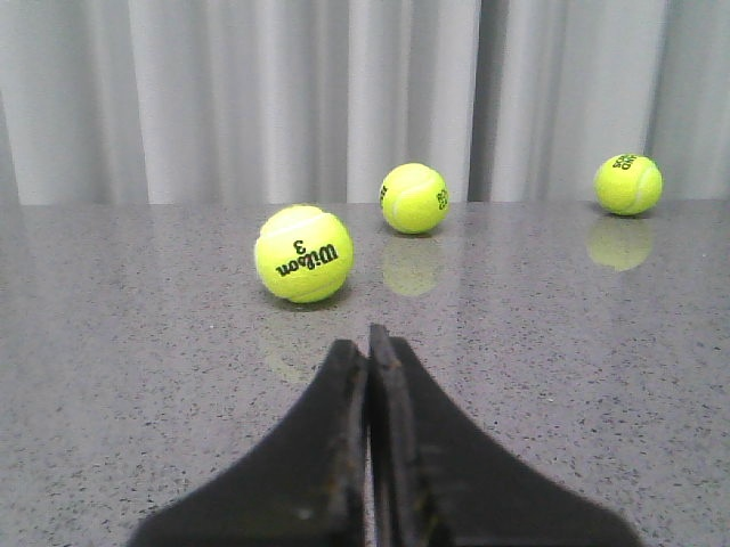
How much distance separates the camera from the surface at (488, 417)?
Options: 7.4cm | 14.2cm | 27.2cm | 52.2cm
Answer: 27.2cm
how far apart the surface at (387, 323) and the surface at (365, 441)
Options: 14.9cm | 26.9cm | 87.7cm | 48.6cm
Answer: 26.9cm
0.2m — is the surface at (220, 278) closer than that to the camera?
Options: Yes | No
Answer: No
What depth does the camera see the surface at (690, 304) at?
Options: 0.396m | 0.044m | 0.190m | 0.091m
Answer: 0.396m
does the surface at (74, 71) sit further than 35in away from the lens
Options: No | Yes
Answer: No
